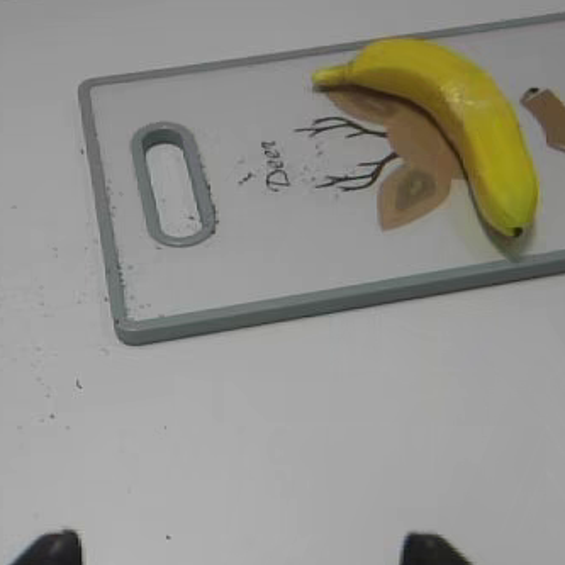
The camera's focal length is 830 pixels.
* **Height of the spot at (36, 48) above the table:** 0cm
